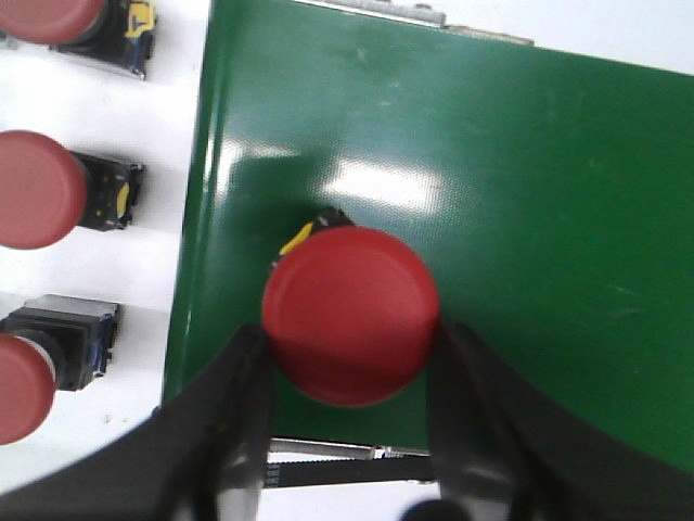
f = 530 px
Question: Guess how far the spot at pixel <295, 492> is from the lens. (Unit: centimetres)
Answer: approx. 26.9 centimetres

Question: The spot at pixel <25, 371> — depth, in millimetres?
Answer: approx. 174 millimetres

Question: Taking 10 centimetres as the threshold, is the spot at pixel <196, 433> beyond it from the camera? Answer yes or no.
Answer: no

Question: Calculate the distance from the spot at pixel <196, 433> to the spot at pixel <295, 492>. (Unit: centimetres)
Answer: approx. 22.0 centimetres

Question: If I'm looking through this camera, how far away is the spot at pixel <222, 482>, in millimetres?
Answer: approx. 79 millimetres

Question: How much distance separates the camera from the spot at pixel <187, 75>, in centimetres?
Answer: approx. 24.2 centimetres

